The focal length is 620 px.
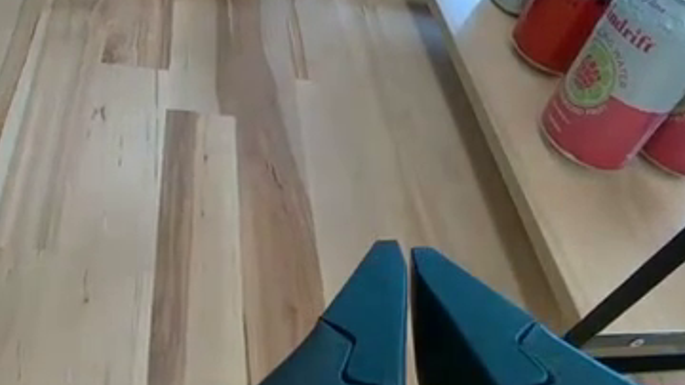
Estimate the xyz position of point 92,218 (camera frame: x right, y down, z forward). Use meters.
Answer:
(-0.132, 0.013, 0.330)

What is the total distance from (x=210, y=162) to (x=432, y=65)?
23.0 cm

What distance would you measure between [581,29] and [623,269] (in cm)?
17.8

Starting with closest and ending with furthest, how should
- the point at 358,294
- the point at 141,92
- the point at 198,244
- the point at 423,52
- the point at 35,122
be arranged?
1. the point at 358,294
2. the point at 198,244
3. the point at 35,122
4. the point at 141,92
5. the point at 423,52

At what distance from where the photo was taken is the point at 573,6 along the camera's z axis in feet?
1.37

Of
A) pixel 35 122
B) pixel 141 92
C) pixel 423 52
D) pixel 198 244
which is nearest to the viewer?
pixel 198 244

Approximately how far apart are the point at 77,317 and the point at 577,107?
302mm

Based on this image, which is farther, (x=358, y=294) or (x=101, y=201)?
(x=101, y=201)

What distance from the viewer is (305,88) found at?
0.45 metres

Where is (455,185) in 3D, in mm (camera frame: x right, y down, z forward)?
(79, -5, 424)

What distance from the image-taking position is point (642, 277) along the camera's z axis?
10.62 inches

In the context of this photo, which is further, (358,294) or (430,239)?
(430,239)

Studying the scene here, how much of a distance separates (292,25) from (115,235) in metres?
0.25

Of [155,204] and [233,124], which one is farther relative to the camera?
[233,124]

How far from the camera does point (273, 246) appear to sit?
35.0cm

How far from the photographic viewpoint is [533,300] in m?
0.37

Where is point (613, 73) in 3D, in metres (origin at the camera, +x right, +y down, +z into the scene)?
(0.158, -0.069, 0.350)

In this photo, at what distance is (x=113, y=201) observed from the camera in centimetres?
34.0

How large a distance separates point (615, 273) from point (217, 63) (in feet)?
0.97

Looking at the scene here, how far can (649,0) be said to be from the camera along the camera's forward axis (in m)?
0.32

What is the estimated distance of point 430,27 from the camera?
561 mm

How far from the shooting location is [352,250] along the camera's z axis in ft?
1.19

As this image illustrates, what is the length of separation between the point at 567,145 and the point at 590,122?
0.076ft
